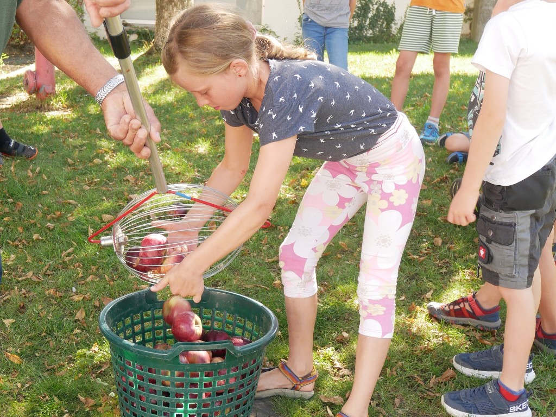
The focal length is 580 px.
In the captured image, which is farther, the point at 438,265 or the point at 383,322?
the point at 438,265

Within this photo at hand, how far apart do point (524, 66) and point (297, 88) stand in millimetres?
889

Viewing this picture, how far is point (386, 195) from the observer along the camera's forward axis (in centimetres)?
232

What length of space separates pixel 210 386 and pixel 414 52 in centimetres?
424

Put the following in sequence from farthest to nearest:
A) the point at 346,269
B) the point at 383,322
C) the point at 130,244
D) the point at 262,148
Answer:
1. the point at 346,269
2. the point at 130,244
3. the point at 383,322
4. the point at 262,148

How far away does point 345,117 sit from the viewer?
2209 mm

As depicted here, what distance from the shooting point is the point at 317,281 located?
353 centimetres

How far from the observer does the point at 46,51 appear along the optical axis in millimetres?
2510

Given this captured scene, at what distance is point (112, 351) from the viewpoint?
82.1 inches

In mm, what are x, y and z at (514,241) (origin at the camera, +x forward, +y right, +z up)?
(2336, 957, -133)

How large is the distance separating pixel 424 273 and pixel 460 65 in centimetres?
646

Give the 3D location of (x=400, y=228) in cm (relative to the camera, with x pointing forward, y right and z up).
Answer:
(232, 49, -8)

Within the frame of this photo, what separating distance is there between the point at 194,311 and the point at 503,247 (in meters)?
1.53

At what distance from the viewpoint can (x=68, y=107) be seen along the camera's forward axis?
660cm

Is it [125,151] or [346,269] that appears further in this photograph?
[125,151]

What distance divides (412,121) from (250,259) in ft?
10.1

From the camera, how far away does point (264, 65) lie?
6.98 ft

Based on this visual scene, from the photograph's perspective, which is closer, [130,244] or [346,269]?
[130,244]

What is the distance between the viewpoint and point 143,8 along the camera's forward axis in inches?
500

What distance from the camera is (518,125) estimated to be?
231 cm

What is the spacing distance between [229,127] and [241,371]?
1.01m

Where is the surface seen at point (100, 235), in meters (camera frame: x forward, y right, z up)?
(3.97, -1.22, -0.19)

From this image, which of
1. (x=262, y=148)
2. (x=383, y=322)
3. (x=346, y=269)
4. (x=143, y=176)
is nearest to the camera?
(x=262, y=148)
